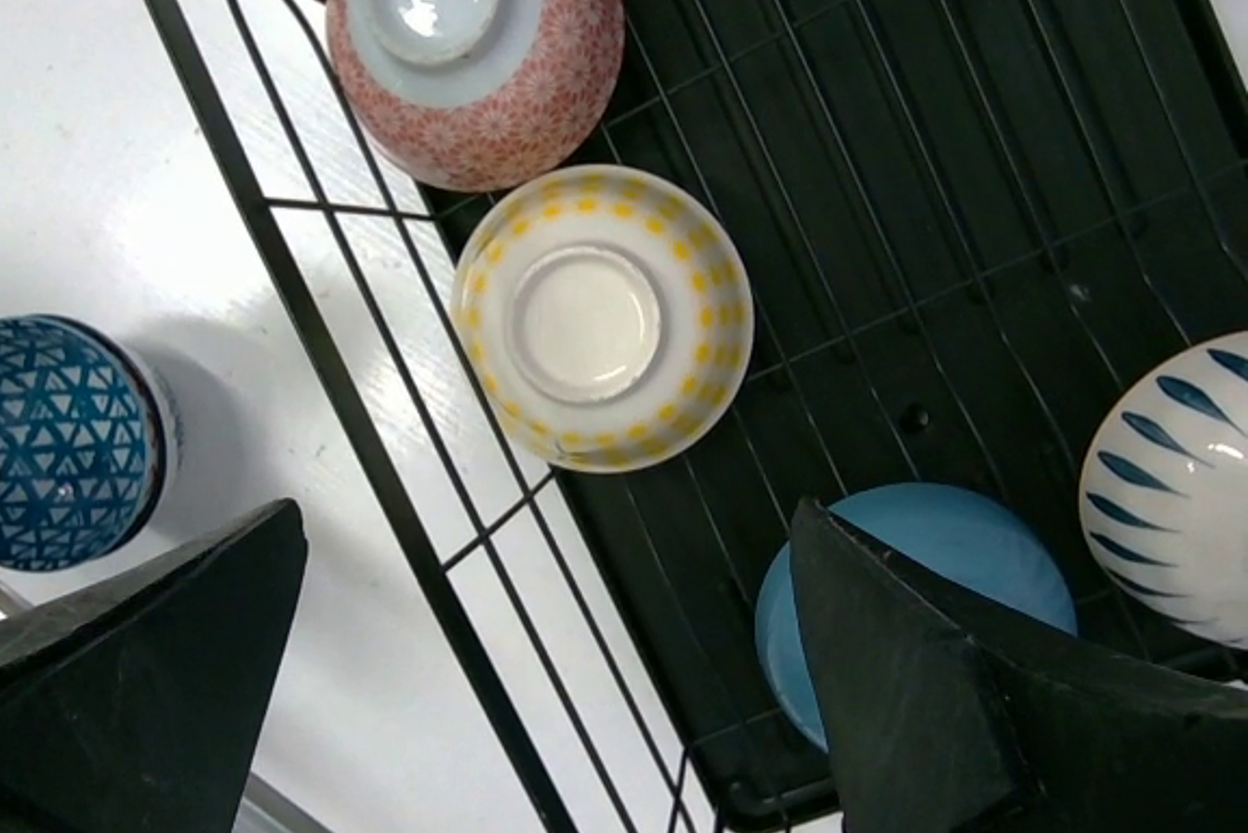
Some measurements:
Operator: Does the yellow-dotted bowl seen at (602, 303) fit in 20 cm of space side to side? Answer yes or no.
Robot: Yes
Operator: Which of these two is further from the camera: the blue floral bowl seen at (40, 394), the yellow-dotted bowl seen at (602, 303)?
Robot: blue floral bowl
Operator: please estimate depth for the red-speckled bowl seen at (476, 11)
Use cm. Roughly is fine. Digits only.
Robot: 28
Operator: Compute the norm of the vector from the blue floral bowl seen at (40, 394) to the yellow-dotted bowl seen at (602, 303). Use cm. Roughly is fine. Digits only.
Robot: 27
